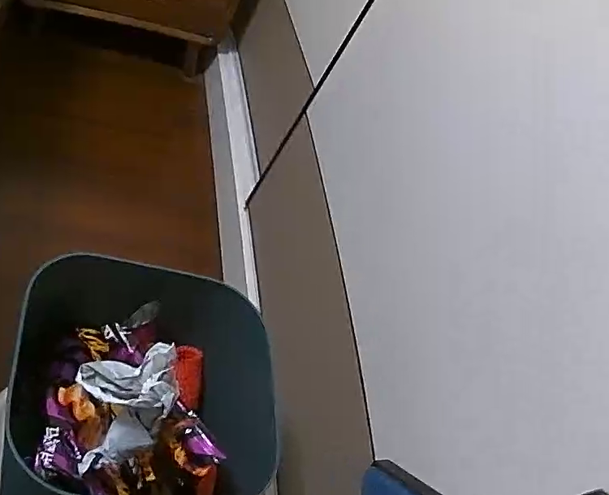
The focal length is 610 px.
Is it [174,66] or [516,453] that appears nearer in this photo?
[516,453]

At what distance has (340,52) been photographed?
904mm

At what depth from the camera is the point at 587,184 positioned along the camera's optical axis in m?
0.469

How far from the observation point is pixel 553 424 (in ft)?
1.479

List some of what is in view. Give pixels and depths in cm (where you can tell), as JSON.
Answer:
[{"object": "dark teal trash bin", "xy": [255, 382], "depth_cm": 54.2}, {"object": "orange net", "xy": [191, 369]}]

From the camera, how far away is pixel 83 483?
0.434 m

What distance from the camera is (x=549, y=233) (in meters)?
0.501

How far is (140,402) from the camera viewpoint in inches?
16.69

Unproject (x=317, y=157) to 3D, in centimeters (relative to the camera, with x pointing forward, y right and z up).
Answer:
(92.5, 2.2, 13.7)

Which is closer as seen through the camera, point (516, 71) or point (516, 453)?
point (516, 453)

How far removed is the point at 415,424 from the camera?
603 mm

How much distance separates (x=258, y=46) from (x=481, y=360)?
94.6 cm

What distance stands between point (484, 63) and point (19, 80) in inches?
39.68

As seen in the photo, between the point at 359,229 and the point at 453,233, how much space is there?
0.184 m

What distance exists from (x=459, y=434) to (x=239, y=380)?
0.719ft

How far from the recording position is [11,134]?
109.7 cm

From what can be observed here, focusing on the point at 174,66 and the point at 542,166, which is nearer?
the point at 542,166

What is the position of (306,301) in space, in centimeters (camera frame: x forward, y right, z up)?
(87.0, 0.3, -7.7)
